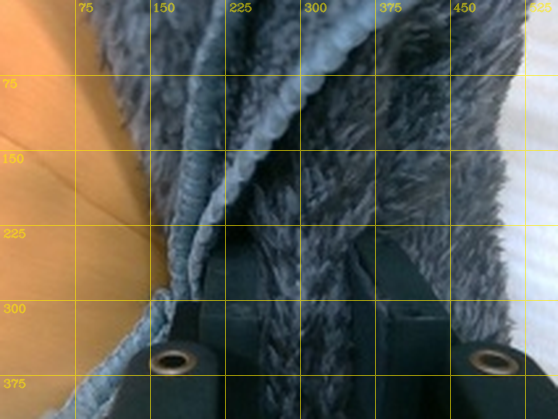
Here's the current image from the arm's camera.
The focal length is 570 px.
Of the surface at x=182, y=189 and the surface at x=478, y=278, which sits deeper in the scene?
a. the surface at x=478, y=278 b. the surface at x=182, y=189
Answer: a.
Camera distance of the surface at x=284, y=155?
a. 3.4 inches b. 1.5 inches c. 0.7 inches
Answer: a.
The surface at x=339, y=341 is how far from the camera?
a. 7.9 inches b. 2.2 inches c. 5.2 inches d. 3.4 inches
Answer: d.
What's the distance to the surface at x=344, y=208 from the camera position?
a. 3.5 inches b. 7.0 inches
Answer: a.
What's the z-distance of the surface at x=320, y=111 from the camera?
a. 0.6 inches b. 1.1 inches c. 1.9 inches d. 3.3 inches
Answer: d.
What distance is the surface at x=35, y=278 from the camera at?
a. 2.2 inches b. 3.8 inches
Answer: b.
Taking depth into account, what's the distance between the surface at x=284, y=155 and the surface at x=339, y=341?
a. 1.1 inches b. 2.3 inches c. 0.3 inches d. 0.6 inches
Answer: a.
